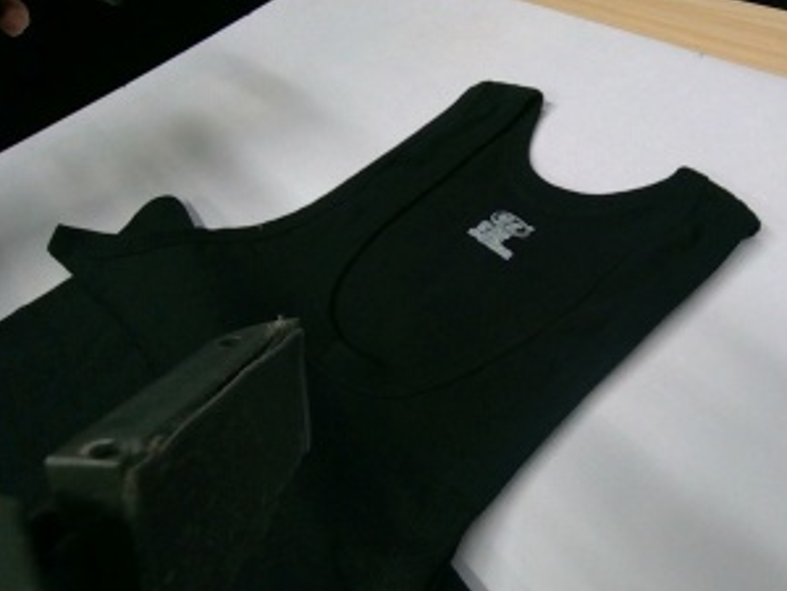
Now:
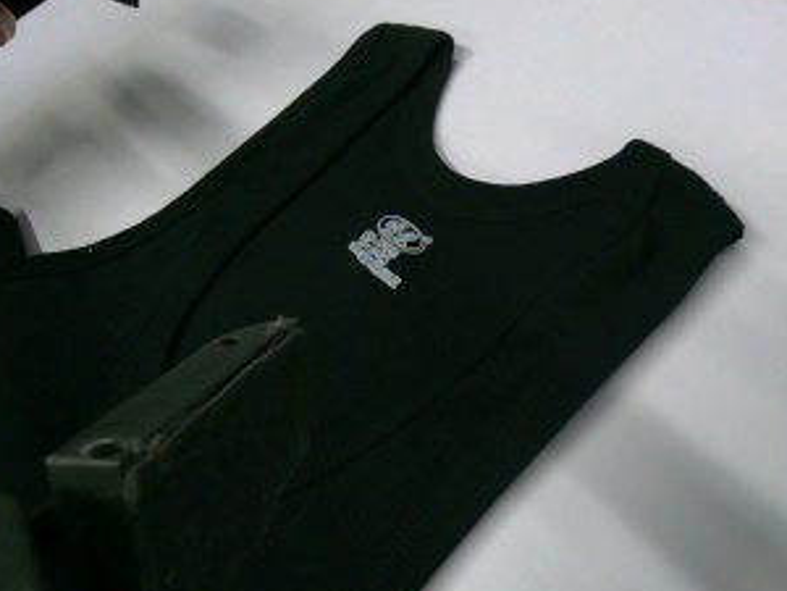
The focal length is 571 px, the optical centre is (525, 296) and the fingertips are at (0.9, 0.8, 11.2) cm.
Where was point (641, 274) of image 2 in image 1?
[690, 251]
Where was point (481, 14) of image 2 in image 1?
[561, 79]
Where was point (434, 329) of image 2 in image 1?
[540, 285]
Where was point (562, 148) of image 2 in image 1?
[630, 170]
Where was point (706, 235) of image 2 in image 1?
[734, 229]
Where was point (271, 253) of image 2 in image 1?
[408, 234]
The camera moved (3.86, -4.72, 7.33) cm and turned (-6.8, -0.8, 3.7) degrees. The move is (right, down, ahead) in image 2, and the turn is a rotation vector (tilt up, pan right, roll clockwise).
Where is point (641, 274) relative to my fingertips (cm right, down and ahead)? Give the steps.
Same point in image 1: (690, 251)
Lens distortion: small
Without the rotation = (690, 251) rotated by (6.8, 0.8, -3.7) degrees = (696, 170)
Disparity in y = 170 - 274 = -104 px
Pixels from centre = 170 - 296 = -126 px
Depth = (focal length * move down - pixels from centre * move ahead) / disparity = (571 * (-4.72) - (-126) * 7.33) / (-104) = (-2695.12 - (-923.58)) / (-104) = -1771.54 / (-104) = 17.0 cm
Right of the camera = (x - centre x) * depth / focal length = (641 - 525) * 17.0 / 571 = 3.5 cm
Down from the camera = (y - centre y) * depth / focal length = (274 - 296) * 17.0 / 571 = -0.7 cm
Offset = (right, down, depth) - fingertips = (3.5, -0.7, 17.0) - (0.9, 0.8, 11.2) = (2.6, -1.5, 5.8) cm
Between the fingers? no
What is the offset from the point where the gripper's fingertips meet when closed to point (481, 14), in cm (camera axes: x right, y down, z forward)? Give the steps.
Same point in image 1: (561, 79)
Lens distortion: small
Without the rotation = (561, 79) rotated by (6.8, 0.8, -3.7) degrees = (554, -5)
Disparity in x = 554 - 481 = 73 px
Pixels from centre = 554 - 525 = 29 px
Depth = (focal length * move right - pixels from centre * move ahead) / disparity = (571 * 3.86 - 29 * 7.33) / 73 = (2204.06 - 212.57) / 73 = 1991.49 / 73 = 27.3 cm
Right of the camera = (x - centre x) * depth / focal length = (481 - 525) * 27.3 / 571 = -2.1 cm
Down from the camera = (y - centre y) * depth / focal length = (14 - 296) * 27.3 / 571 = -13.5 cm
Offset = (right, down, depth) - fingertips = (-2.1, -13.5, 27.3) - (0.9, 0.8, 11.2) = (-3.0, -14.3, 16.1) cm
Between the fingers? no
